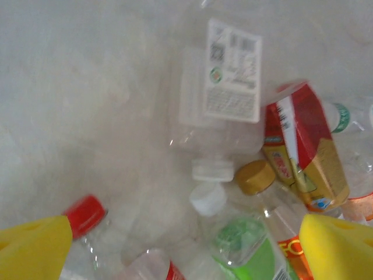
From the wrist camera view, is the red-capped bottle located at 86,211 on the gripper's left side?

Yep.

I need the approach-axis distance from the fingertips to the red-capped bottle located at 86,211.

About 5.5 centimeters.

